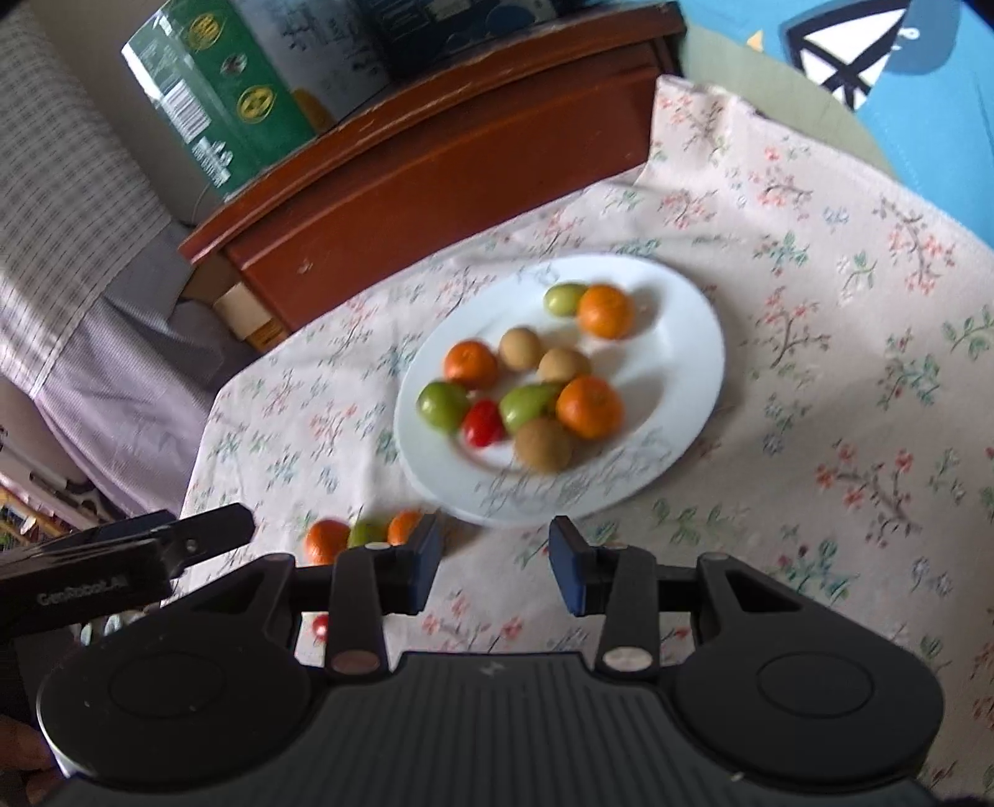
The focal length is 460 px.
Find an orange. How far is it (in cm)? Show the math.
Pixel: (588, 407)
Edge pixels: (566, 386), (616, 431)
Apparent size = √((616 − 566)² + (431 − 386)²) = 67 px
Real size ≈ 3.3 cm
Distance = focal length × real size ÷ apparent size = 460 × 3.3 ÷ 67 = 22.7 cm
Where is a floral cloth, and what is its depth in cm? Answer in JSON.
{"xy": [840, 466], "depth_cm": 16.7}
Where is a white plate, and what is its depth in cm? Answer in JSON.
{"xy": [668, 371], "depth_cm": 23.7}
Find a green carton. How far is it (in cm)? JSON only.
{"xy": [218, 74], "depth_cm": 23.8}
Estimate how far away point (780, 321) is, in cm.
23.0
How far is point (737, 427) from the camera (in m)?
0.20
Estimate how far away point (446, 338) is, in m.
0.33
